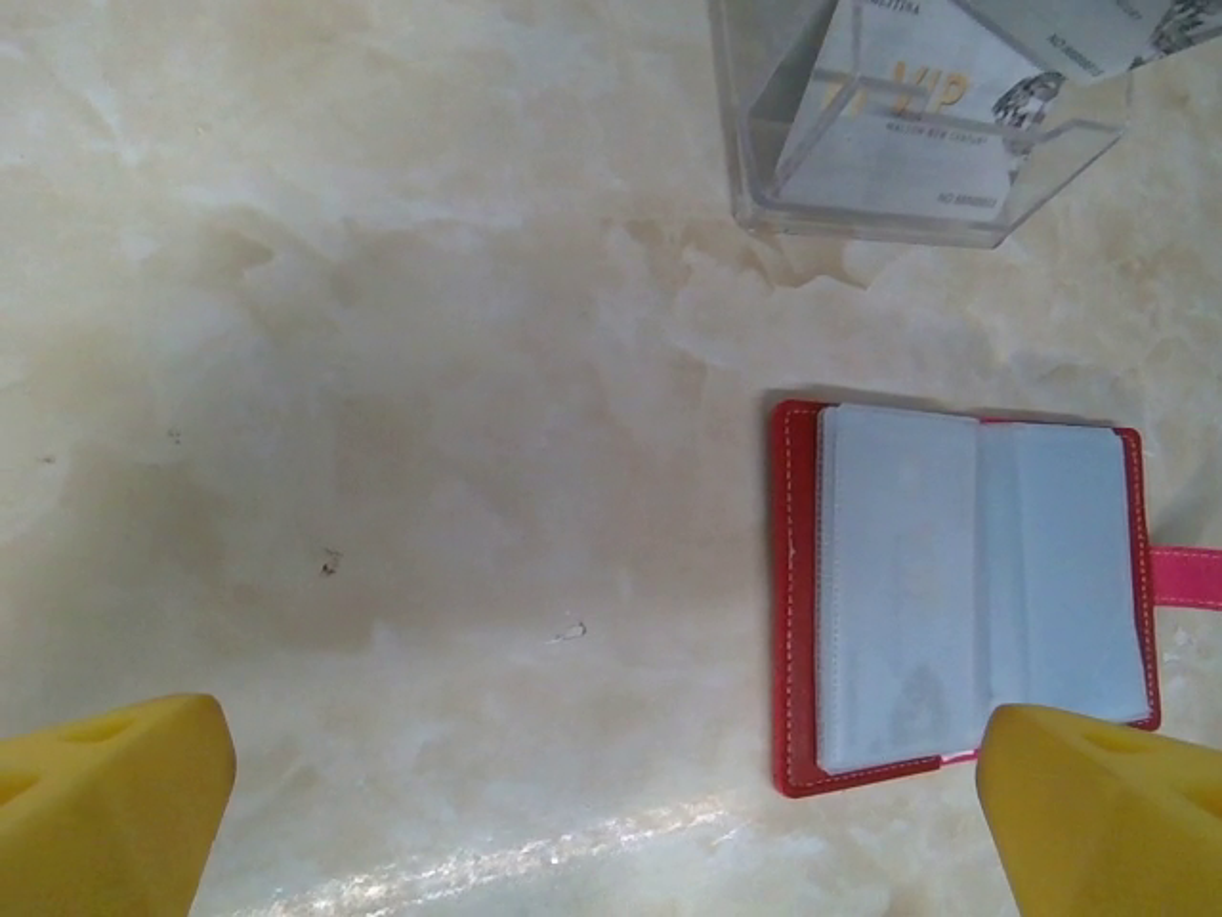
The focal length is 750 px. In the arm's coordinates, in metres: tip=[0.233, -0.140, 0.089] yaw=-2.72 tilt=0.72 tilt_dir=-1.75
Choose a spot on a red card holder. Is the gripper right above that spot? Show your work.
Red card holder: at (1194, 572)
Going straight down, the gripper lands at: (444, 661)
Error right in the image ≈ 0.260 m
Error up in the image ≈ 0.018 m
Image right, in the arm's axes = (cos(yaw), sin(yaw)) = (cos(-2.72), sin(-2.72)) = (-0.912, -0.409)
Image up, in the arm's axes = (-sin(yaw), cos(yaw)) = (0.409, -0.912)
Move = error right × image right + error up × image up = 0.260 × (-0.912, -0.409) + 0.018 × (0.409, -0.912) = (-0.230, -0.123) m
New position = tip + move = (0.233, -0.140) + (-0.230, -0.123) = (0.003, -0.263) m
Length of the move = √((-0.230)² + (-0.123)²) = 0.261 m
Lined up (within 0.02 m)? 0.261 ≥ 0.02, so no
